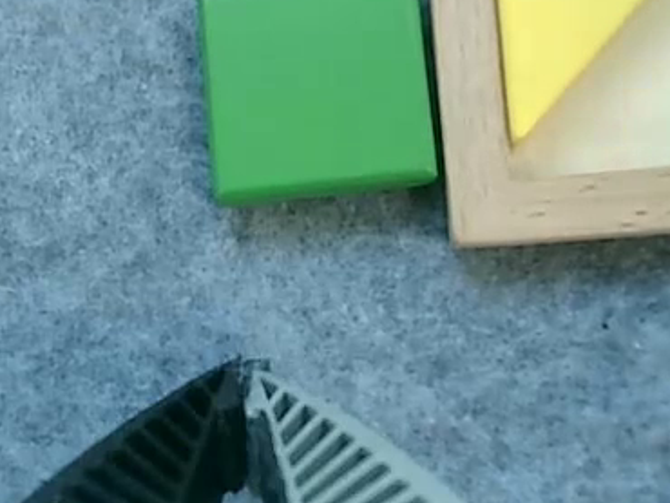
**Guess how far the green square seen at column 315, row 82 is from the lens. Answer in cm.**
12.4 cm.

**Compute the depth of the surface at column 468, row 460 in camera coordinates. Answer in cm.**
12.7 cm.

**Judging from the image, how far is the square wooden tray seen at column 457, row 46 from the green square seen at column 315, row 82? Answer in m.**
0.022 m.

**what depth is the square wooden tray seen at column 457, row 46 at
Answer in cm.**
12.5 cm.

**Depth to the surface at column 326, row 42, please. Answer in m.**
0.125 m.

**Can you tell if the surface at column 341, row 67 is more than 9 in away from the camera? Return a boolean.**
False

